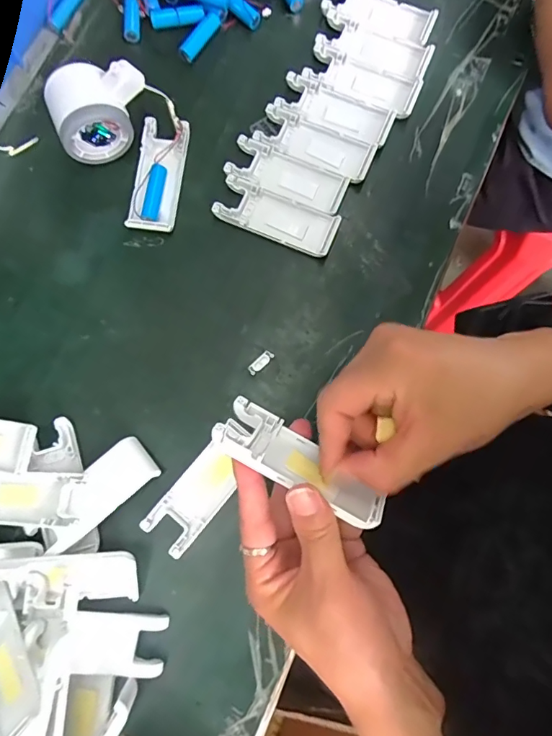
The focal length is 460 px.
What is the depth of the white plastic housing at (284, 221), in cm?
39.4
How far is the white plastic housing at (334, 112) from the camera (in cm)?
41.1
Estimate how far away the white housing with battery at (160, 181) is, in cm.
39.6
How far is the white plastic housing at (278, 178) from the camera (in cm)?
40.1
